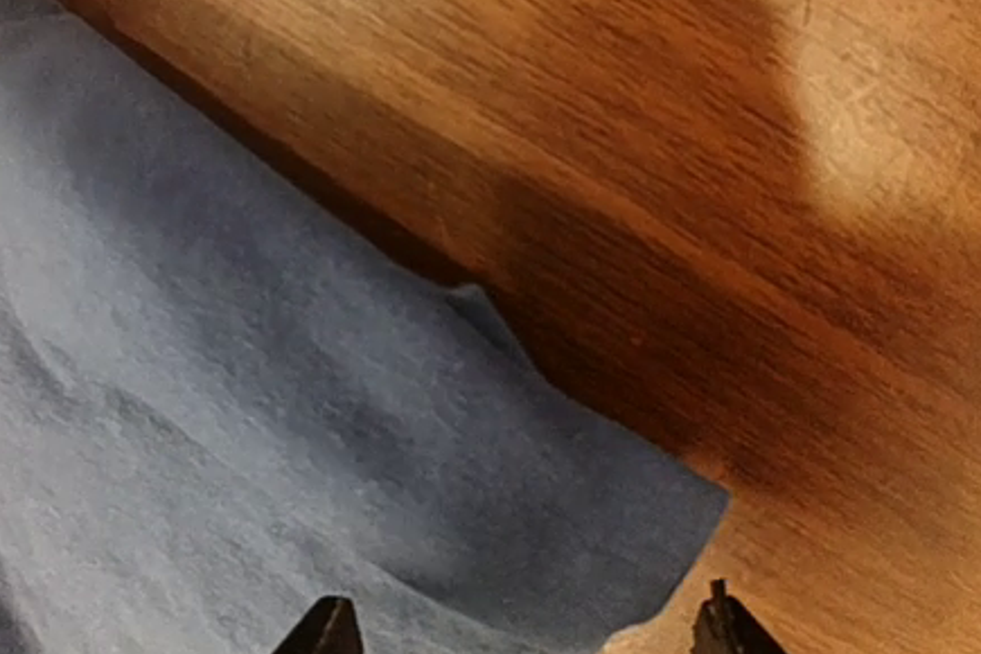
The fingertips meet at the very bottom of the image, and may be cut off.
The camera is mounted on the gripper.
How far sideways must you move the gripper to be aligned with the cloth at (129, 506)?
Left: 6.9 centimeters.
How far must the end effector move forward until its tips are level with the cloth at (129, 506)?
2.5 centimeters.
